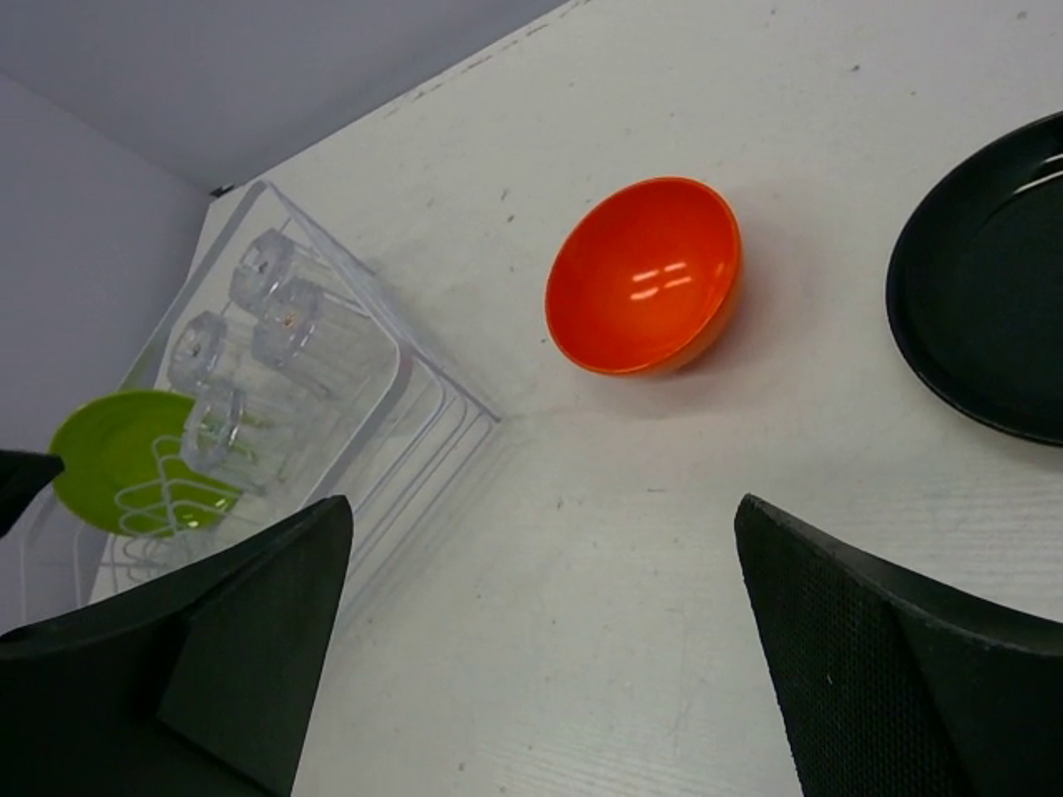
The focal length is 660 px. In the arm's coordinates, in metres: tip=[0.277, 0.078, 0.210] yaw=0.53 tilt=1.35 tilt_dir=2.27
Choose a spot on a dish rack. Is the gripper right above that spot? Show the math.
Dish rack: at (389, 449)
Where the gripper would land: (803, 591)
Offset right in the picture ~ -0.286 m
Offset up in the picture ~ 0.131 m
Picture right, in the arm's axes = (cos(yaw), sin(yaw)) = (cos(0.53), sin(0.53)) = (0.863, 0.506)
Picture up, in the arm's axes = (-sin(yaw), cos(yaw)) = (-0.506, 0.863)
Move = offset right * picture right + offset up * picture up = -0.286 * (0.863, 0.506) + 0.131 * (-0.506, 0.863) = (-0.313, -0.032) m
Goal = tip + move = (0.277, 0.078) + (-0.313, -0.032) = (-0.036, 0.046) m
Length of the move = sqrt((-0.313)**2 + (-0.032)**2) = 0.315 m
Lined up (within 0.02 m)? 0.315 >= 0.02, so no
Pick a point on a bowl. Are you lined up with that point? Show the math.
Bowl: at (643, 281)
Where the gripper would land: (803, 591)
Offset right in the picture ~ -0.052 m
Offset up in the picture ~ 0.172 m
Picture right, in the arm's axes = (cos(yaw), sin(yaw)) = (cos(0.53), sin(0.53)) = (0.863, 0.506)
Picture up, in the arm's axes = (-sin(yaw), cos(yaw)) = (-0.506, 0.863)
Move = offset right * picture right + offset up * picture up = -0.052 * (0.863, 0.506) + 0.172 * (-0.506, 0.863) = (-0.132, 0.122) m
Goal = tip + move = (0.277, 0.078) + (-0.132, 0.122) = (0.145, 0.200) m
Length of the move = sqrt((-0.132)**2 + 0.122**2) = 0.180 m
Lined up (within 0.02 m)? 0.180 >= 0.02, so no
